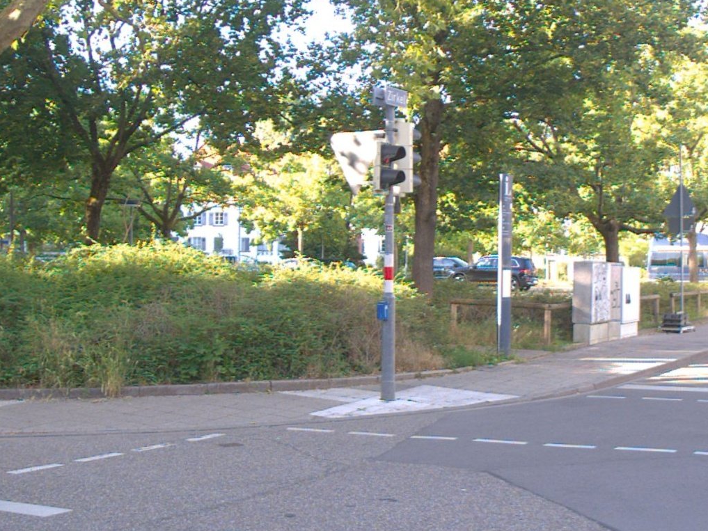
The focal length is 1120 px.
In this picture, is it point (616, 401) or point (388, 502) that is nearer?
point (388, 502)

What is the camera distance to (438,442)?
1004 centimetres

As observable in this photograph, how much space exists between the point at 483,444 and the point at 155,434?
130 inches

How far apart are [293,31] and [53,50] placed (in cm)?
559

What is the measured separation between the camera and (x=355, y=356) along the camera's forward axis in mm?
14888

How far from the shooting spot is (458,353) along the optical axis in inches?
672

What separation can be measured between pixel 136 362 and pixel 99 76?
48.2 ft

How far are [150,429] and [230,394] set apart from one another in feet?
7.11

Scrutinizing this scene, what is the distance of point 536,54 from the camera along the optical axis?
23358 mm

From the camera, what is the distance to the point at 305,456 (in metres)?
9.45

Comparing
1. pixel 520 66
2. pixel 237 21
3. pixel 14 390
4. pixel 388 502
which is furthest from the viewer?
pixel 237 21

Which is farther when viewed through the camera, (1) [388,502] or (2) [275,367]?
(2) [275,367]

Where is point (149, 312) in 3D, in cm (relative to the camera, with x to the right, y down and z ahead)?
(-248, 55, 1377)

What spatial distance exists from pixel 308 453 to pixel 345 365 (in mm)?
4778

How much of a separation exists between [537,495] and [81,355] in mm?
7061

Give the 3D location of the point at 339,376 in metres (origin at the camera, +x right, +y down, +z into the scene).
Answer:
(-0.18, 1.33, 14.13)

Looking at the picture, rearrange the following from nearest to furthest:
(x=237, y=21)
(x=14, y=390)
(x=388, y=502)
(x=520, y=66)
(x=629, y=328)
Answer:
(x=388, y=502) < (x=14, y=390) < (x=520, y=66) < (x=629, y=328) < (x=237, y=21)

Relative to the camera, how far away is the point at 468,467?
896cm

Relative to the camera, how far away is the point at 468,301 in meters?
20.8

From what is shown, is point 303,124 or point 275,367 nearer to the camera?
point 275,367

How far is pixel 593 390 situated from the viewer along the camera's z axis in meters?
14.7

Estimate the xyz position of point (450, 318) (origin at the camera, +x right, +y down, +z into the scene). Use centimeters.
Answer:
(187, 97, 2162)

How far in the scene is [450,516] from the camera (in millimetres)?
7233
